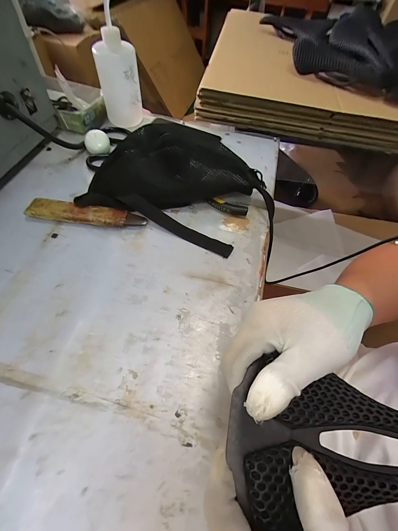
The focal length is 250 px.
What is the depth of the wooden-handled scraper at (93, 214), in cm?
40.3
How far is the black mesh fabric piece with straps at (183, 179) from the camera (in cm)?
40.6
